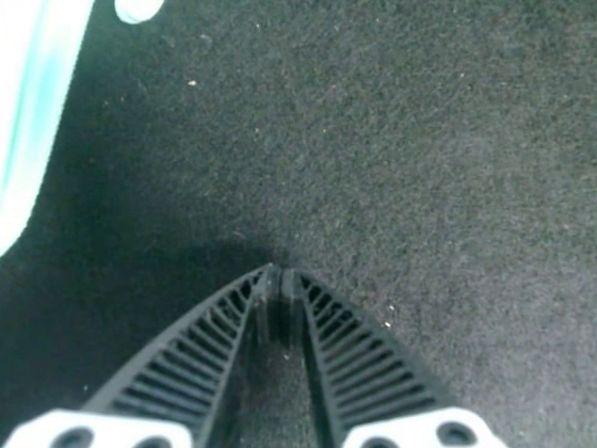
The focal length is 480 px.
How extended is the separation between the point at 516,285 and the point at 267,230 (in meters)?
0.083

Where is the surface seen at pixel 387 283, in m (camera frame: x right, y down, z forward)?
(0.029, 0.019, 0.157)

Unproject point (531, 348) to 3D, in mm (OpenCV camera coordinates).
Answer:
(74, 40, 153)

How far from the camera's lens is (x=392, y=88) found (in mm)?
161

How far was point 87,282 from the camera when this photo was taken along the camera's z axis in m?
0.160

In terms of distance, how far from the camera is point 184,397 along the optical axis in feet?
0.305

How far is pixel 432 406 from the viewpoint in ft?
0.291

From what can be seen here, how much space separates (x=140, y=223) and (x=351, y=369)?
9.4 centimetres

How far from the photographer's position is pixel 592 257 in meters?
0.155

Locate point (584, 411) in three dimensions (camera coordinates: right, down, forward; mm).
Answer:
(90, 59, 150)

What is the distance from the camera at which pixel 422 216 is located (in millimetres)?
158

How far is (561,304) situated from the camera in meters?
0.154

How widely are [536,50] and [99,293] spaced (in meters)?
0.167

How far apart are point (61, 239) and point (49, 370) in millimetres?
42

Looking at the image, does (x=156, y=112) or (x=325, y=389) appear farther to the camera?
(x=156, y=112)

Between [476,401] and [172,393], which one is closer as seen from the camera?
[172,393]

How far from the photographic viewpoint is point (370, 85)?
0.162 m

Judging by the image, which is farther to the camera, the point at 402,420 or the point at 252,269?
the point at 252,269

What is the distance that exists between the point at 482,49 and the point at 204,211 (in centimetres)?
10.9

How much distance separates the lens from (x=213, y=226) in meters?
0.160

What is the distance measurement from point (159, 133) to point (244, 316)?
77 millimetres
